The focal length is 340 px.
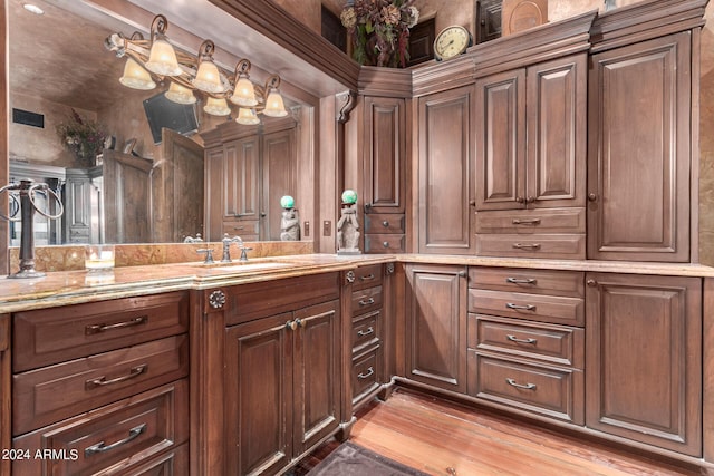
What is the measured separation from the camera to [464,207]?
2.37 m

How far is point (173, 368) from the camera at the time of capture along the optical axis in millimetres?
1131

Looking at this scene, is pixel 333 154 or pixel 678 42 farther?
pixel 333 154

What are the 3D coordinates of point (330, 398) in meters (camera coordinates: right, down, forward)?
(-0.13, 0.81, 1.73)

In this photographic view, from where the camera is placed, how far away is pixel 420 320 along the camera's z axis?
2.36 m

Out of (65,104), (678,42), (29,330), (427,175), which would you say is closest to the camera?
(29,330)

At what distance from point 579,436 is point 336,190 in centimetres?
210

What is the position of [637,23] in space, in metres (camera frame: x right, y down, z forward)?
(1.49, -1.14, 1.83)

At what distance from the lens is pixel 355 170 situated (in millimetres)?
2531

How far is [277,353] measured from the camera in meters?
1.44

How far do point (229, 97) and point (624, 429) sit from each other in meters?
2.80

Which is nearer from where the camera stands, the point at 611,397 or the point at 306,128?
the point at 611,397

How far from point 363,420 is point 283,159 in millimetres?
1788

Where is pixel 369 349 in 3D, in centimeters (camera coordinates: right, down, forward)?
(8, 71, 218)

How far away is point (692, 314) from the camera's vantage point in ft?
5.30

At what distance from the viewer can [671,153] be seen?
178 cm

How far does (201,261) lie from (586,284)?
209 cm

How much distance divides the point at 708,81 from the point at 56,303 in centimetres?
323

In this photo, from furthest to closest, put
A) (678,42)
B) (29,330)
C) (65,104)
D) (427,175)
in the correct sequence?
(427,175) → (678,42) → (65,104) → (29,330)

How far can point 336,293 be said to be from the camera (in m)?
1.77

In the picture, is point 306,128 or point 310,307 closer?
point 310,307

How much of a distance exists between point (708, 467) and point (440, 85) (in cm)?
253

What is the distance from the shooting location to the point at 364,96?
2.52 m
